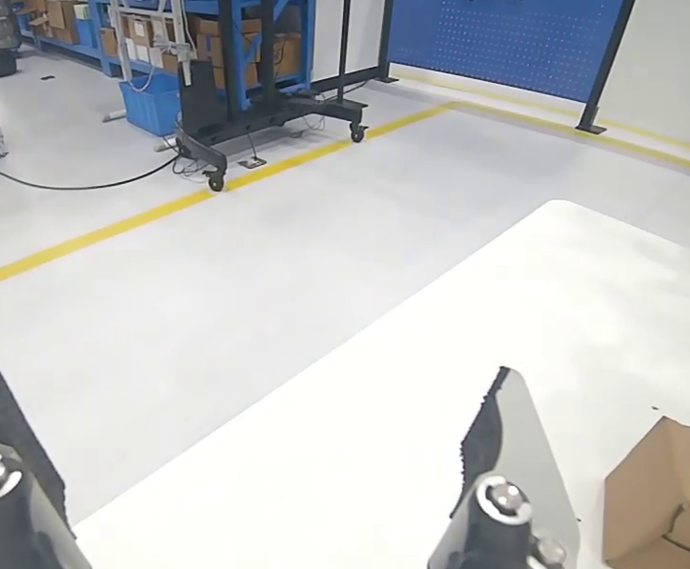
<question>quick q: point (440, 180) farther from cam than point (222, 326)? Answer yes or no.</question>
<answer>yes</answer>
<question>quick q: point (352, 349) farther from cam than point (292, 65)? Answer yes or no.</question>
<answer>no</answer>
<question>quick q: point (1, 24) farther from cam than point (659, 107)? Answer yes or no.</question>
<answer>yes</answer>
